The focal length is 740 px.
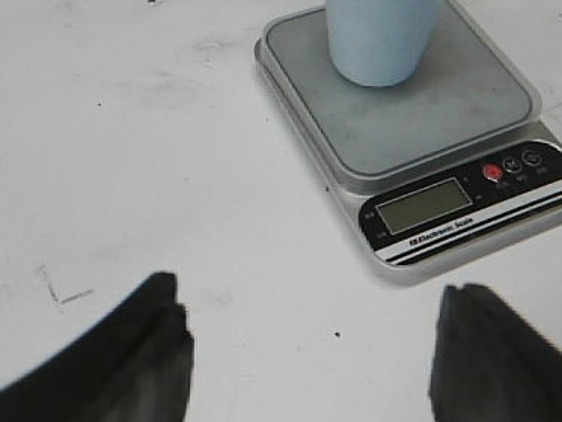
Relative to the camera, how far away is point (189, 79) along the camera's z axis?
0.508 m

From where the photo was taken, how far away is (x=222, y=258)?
42.9cm

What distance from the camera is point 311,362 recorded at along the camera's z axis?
1.292 feet

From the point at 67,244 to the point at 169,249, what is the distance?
5.8 centimetres

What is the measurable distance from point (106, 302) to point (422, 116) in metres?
0.211

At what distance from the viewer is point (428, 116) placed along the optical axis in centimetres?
44.2

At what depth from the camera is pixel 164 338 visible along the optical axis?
10.6 centimetres

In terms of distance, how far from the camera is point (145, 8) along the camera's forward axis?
547 millimetres

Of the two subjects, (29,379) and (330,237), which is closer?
(29,379)

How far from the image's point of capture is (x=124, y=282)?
16.56 inches

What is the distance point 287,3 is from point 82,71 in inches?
6.23

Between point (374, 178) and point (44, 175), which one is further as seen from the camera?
point (44, 175)

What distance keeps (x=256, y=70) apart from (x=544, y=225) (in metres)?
0.219

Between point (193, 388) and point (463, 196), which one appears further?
point (463, 196)

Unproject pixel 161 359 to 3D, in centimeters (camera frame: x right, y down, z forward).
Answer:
(-1.6, 2.0, 10.5)

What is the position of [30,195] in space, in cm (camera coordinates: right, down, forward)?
(-14.9, -1.0, 45.4)

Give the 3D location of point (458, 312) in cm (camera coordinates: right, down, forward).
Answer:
(2.7, 1.6, 11.3)

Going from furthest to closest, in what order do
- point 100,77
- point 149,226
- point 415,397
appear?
point 100,77, point 149,226, point 415,397

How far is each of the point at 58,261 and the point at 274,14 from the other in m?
0.242

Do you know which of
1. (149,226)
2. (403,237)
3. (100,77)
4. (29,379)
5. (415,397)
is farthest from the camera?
(100,77)

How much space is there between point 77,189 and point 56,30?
143 mm

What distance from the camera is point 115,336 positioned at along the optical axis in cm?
9.7

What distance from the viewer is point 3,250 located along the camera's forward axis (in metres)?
0.432
